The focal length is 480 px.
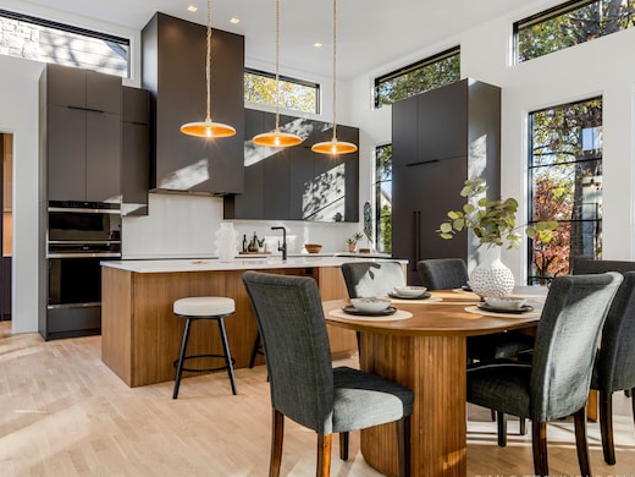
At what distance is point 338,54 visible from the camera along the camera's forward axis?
6845 mm

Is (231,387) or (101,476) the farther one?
(231,387)

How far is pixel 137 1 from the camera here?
5.22 meters

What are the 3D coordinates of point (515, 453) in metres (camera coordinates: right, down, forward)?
(1.00, 1.08, 2.46)

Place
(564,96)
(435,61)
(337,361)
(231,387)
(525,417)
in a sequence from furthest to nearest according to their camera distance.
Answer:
(435,61), (564,96), (337,361), (231,387), (525,417)

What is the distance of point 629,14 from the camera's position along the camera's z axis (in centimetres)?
467

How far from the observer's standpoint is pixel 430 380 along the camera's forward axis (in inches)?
80.1

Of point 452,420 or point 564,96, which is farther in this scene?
point 564,96

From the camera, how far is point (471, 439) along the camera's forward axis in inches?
103

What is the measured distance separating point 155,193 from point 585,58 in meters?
5.01

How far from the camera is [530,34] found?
216 inches

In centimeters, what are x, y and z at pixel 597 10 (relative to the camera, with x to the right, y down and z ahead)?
(282, -230, 492)

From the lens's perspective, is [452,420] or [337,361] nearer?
[452,420]

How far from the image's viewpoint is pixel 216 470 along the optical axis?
2220mm

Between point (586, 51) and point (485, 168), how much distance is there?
58.1 inches

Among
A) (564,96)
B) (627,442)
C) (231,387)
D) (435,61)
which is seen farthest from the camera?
(435,61)

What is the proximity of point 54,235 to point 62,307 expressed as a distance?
0.76 metres

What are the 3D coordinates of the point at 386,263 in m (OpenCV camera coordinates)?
(0.45, 0.16, 3.16)

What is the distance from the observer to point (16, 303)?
5.21 meters

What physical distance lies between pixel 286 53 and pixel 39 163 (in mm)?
3508

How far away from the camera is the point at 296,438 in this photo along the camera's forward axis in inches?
102

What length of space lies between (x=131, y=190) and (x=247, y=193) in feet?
4.94

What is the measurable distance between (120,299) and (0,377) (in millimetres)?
1082
